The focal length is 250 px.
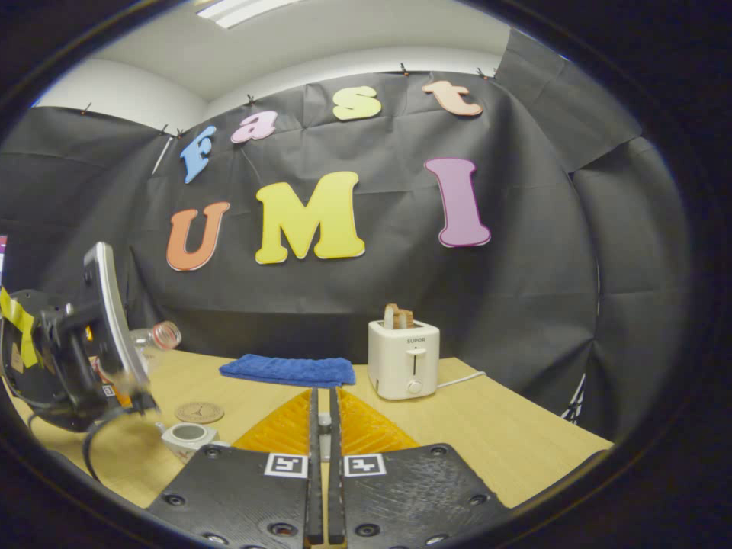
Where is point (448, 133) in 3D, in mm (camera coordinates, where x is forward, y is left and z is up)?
(677, -310, 549)

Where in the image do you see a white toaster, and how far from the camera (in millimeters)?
(403, 358), 429 millimeters

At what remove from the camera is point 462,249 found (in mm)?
639

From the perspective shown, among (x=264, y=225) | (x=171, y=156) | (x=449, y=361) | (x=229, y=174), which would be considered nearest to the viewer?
(x=449, y=361)

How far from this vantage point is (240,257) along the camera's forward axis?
2.457 ft

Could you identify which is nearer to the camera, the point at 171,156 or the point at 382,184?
the point at 382,184

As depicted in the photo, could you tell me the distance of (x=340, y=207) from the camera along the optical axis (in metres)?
0.718

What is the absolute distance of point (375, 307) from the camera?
0.675 meters

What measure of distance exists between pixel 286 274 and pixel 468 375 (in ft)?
2.017

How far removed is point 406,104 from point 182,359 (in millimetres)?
1358

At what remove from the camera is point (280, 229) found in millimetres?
746

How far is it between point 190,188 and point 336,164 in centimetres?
71.8

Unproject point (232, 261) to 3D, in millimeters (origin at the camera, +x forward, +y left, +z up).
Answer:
(749, 455, 55)

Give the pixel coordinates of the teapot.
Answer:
(188,436)

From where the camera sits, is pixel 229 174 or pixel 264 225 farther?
pixel 229 174

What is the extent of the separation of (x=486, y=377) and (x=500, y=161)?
714 millimetres

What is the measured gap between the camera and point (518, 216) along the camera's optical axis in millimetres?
606

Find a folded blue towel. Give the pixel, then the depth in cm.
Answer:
(288,370), 59.2 cm

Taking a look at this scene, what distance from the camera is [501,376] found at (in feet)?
1.938

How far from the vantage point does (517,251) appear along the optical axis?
1.990 ft
